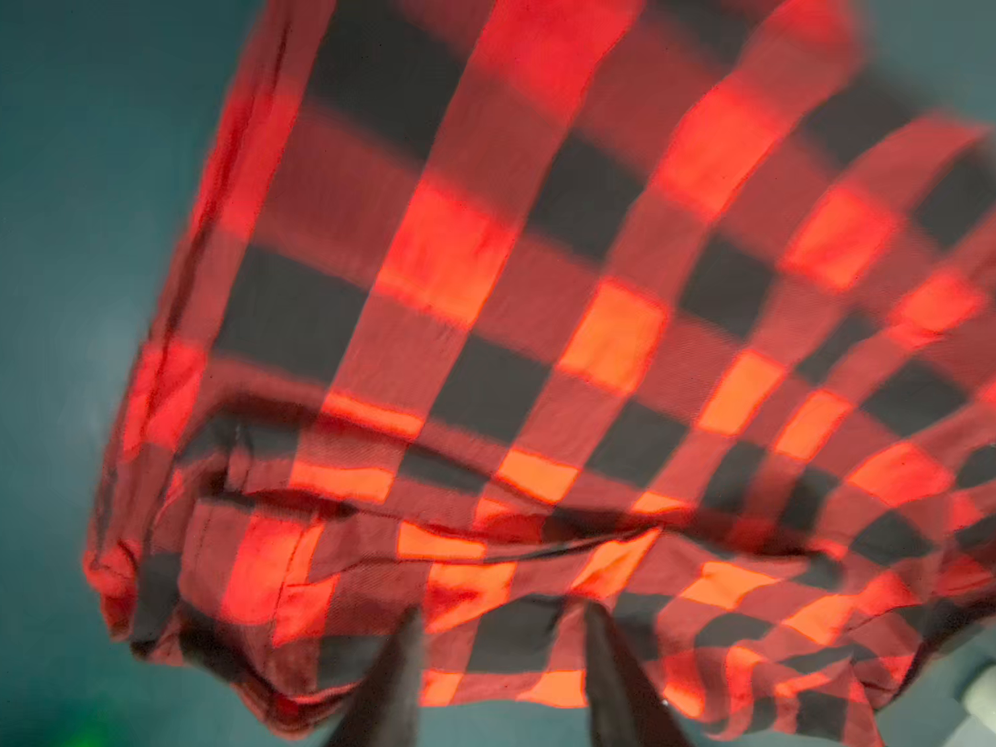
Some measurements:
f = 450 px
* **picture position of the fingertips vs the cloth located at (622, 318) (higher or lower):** Lower
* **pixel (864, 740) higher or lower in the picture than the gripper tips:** Lower
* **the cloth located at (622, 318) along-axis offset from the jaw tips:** 0.124 metres
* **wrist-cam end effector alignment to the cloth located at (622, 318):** Right: 0.054 metres; up: 0.025 metres
